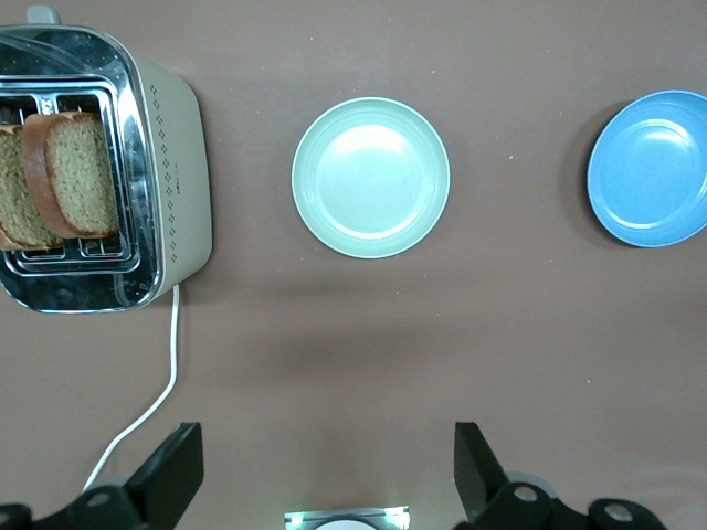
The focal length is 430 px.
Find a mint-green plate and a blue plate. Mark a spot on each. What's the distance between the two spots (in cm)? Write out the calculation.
Mint-green plate: pixel (371, 165), depth ≈ 55.3 cm
Blue plate: pixel (646, 181), depth ≈ 56.7 cm
Gap in the image plane ≈ 36.9 cm
Depth gap = 56.7 − 55.3 = 1.4 cm
Distance = √(gap in the image plane² + depth gap²) = √(36.9² + 1.4²) = 36.9 cm
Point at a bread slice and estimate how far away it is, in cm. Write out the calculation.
Position in the image: (64, 151)
Edges: (58, 114), (78, 237)
Span in pixels = √((78 − 58)² + (237 − 114)²) = 125 px
Physical span ≈ 10.0 cm
Distance from the camera = focal length × physical span / span in pixels = 430 × 10.0 / 125 = 34.4 cm
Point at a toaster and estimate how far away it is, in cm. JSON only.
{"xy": [57, 66], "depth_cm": 35.2}
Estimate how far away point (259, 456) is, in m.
0.65
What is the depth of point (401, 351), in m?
0.62
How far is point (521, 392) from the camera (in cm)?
63.9
